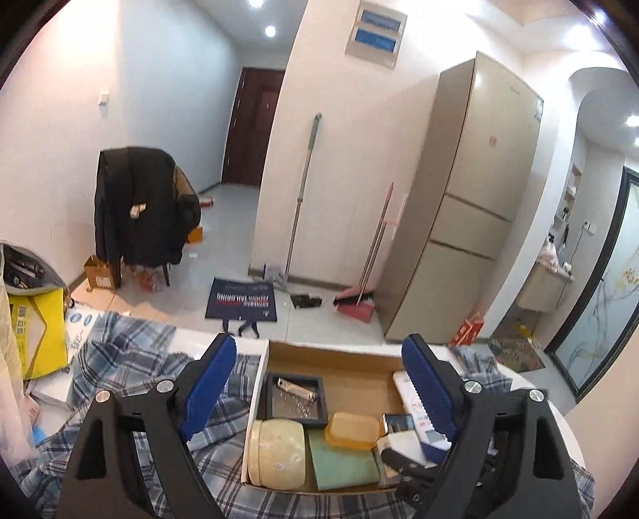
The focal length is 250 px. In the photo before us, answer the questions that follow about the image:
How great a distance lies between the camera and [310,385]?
0.901 feet

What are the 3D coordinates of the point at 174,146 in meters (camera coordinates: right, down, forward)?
(-1.580, -1.343, 2.095)

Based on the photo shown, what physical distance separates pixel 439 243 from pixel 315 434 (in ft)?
3.722

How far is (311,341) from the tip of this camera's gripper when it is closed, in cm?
127.0

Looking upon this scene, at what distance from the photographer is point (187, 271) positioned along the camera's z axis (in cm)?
161.7

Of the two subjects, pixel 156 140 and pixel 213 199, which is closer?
pixel 156 140

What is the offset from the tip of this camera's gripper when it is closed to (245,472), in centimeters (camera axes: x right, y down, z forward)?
(-6.4, 14.0, 2.0)

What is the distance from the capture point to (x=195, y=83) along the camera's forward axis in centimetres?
192.8

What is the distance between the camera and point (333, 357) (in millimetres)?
309

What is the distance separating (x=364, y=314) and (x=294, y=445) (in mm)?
1465

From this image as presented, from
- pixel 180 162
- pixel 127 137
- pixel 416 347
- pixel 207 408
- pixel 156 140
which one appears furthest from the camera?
pixel 180 162

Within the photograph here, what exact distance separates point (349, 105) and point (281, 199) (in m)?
0.734

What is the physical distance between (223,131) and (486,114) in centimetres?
375.9

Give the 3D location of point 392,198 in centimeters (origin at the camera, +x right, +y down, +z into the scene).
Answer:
(47.2, -45.9, 149.4)

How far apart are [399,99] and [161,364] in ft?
5.396

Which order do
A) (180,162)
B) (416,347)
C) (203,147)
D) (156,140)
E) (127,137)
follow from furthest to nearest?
1. (203,147)
2. (180,162)
3. (156,140)
4. (127,137)
5. (416,347)

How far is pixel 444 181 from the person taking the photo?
102.5cm

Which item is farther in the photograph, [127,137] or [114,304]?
[127,137]

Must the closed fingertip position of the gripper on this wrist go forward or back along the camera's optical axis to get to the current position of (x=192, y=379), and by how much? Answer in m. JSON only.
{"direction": "back", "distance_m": 0.055}

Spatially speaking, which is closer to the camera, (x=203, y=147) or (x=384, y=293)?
(x=384, y=293)

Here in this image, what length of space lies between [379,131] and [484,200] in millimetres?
737

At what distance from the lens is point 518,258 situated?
122.9cm

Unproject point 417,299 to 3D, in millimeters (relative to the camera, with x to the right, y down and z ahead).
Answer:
(554, 167, 1304)

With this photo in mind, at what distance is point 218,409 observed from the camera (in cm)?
22.3

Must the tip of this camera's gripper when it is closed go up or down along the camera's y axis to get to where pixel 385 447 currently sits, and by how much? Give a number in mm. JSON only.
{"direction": "down", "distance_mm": 154}

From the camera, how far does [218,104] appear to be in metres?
2.753

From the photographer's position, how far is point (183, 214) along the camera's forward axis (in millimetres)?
1107
